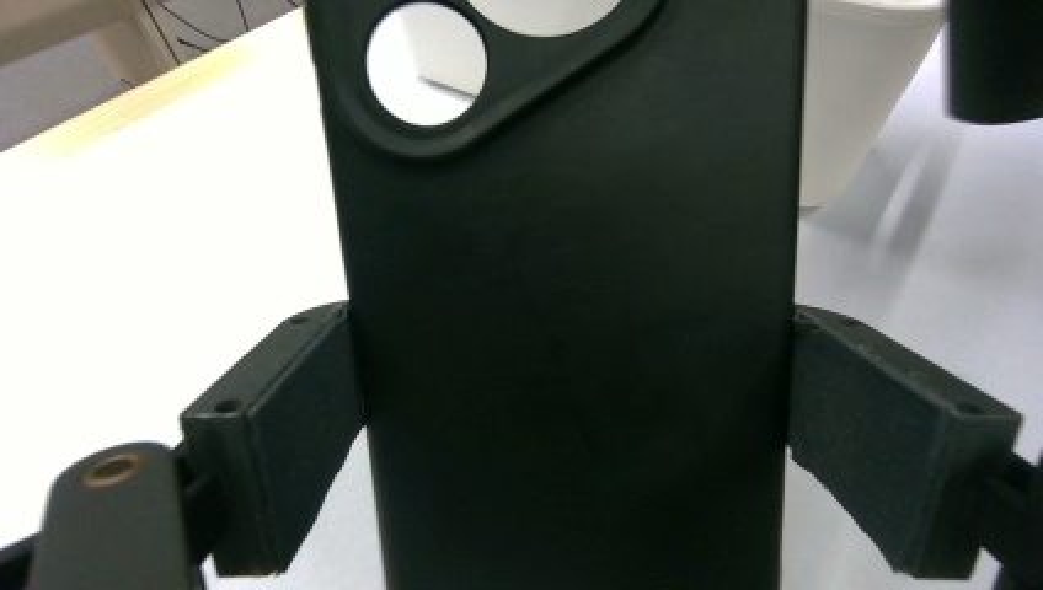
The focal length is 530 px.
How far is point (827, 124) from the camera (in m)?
0.211
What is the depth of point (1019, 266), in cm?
22.8
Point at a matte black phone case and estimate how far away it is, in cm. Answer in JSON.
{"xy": [569, 224], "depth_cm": 8.1}
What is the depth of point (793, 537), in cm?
16.3
